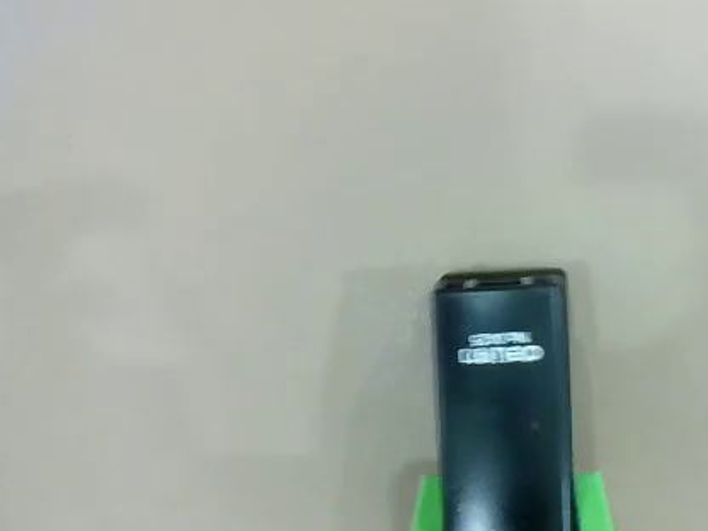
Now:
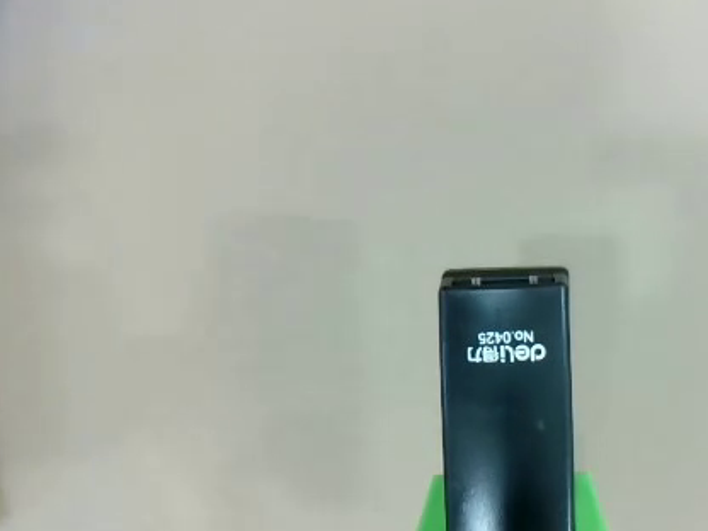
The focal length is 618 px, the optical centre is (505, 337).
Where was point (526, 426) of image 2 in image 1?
moved
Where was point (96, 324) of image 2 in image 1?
[2, 453]
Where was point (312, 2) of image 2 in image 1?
[167, 25]
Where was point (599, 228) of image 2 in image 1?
[592, 289]
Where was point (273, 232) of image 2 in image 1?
[156, 337]
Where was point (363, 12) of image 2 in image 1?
[228, 25]
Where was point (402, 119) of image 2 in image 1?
[291, 165]
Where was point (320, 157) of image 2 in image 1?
[196, 231]
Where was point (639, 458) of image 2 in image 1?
out of view
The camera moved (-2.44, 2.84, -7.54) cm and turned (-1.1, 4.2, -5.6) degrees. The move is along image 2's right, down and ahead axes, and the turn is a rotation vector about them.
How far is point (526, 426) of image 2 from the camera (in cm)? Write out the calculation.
Same point in image 1: it moved, so can't triangulate
Estimated depth: about 12.0 cm
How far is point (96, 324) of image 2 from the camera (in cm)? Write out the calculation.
Same point in image 1: (2, 453)
Lens distortion: too large to triangulate
Estimated depth: about 24.5 cm
